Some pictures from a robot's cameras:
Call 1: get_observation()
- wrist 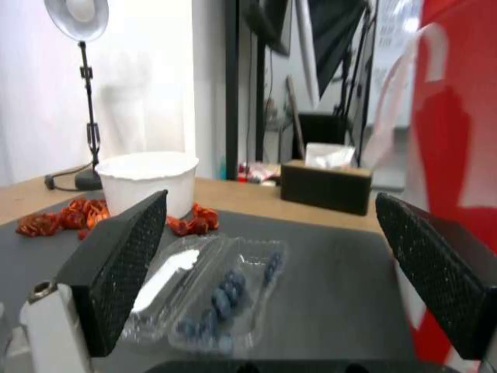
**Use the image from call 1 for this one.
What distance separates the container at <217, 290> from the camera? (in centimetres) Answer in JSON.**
{"answer_cm": 33.2}

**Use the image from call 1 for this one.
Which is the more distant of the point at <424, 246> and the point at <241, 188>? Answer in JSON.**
{"answer": "point at <241, 188>"}

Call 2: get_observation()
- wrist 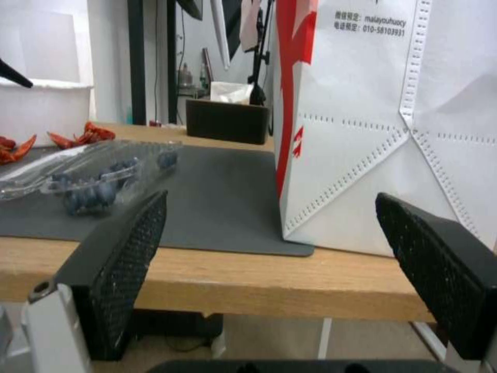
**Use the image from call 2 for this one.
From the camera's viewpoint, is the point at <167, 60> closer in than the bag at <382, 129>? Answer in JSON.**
{"answer": false}

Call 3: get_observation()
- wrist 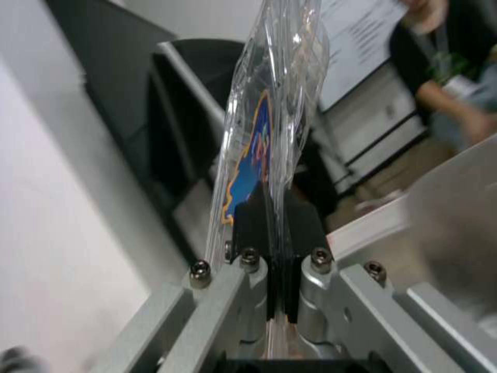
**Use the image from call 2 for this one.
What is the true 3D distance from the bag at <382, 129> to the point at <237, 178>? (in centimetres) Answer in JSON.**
{"answer_cm": 25.3}

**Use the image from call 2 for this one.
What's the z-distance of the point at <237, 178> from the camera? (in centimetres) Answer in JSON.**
{"answer_cm": 42.5}

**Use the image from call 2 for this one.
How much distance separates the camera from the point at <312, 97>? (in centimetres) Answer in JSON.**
{"answer_cm": 21.5}

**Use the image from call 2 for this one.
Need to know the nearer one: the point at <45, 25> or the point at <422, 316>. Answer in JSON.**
{"answer": "point at <422, 316>"}

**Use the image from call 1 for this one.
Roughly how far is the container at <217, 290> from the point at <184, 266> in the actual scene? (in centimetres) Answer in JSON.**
{"answer_cm": 6.4}

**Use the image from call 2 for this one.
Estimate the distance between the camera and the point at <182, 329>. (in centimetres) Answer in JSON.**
{"answer_cm": 115.9}

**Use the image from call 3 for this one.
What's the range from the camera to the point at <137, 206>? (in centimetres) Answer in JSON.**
{"answer_cm": 91.1}

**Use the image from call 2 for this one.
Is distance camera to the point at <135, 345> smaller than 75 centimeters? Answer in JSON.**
{"answer": false}

